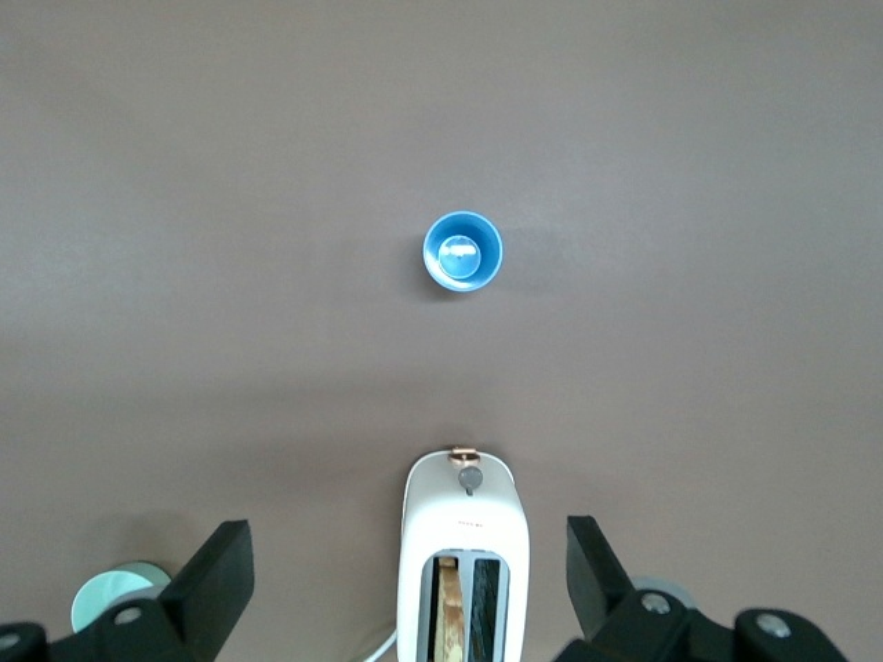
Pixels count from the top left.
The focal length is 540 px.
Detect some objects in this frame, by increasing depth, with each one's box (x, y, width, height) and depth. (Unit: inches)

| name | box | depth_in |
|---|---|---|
| white toaster | [397, 448, 133, 214] | 20.9 |
| blue cup | [424, 211, 80, 81] | 25.2 |

